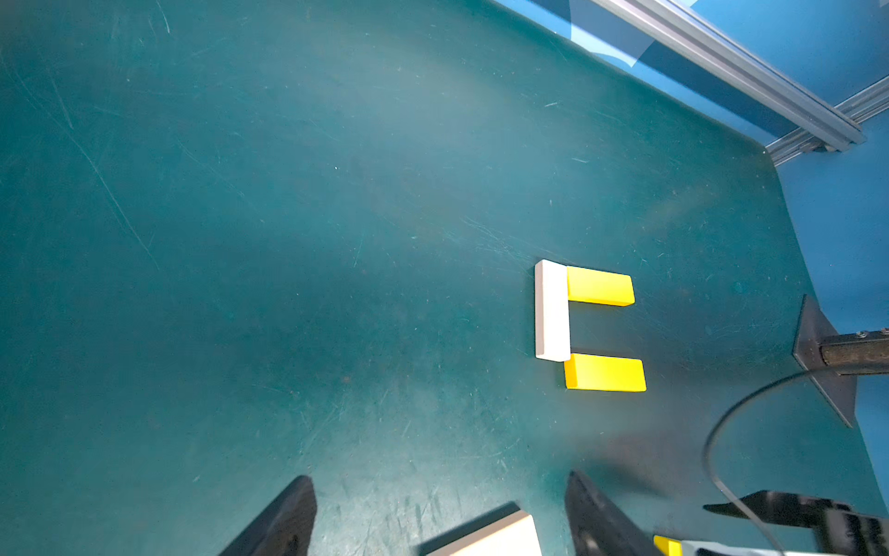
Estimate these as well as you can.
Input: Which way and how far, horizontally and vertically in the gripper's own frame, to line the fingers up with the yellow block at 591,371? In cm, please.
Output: Right: 13.5 cm, down: 10.2 cm
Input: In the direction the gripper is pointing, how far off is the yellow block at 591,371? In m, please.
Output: About 0.155 m
